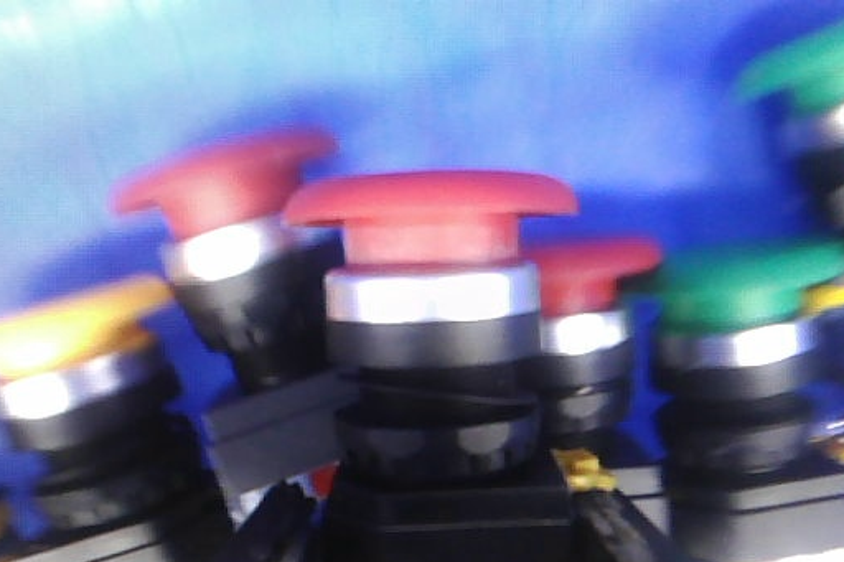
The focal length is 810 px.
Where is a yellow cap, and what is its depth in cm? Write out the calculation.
Position in the image: (60, 333)
Endpoints: (39, 303), (58, 368)
Apparent span = √((58 - 39)² + (368 - 303)²) = 68 px
Physical span ≈ 1.1 cm
Distance from the camera = focal length × physical span / apparent span = 810 × 1.1 / 68 = 13.1 cm
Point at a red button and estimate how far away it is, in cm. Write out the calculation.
Position in the image: (243, 180)
Endpoints: (121, 213), (305, 162)
Apparent span = √((305 - 121)² + (213 - 162)²) = 191 px
Physical span ≈ 3.3 cm
Distance from the camera = focal length × physical span / apparent span = 810 × 3.3 / 191 = 14.0 cm
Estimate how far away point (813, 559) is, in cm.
14.5
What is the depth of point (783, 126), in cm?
14.8
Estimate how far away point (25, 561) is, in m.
0.14
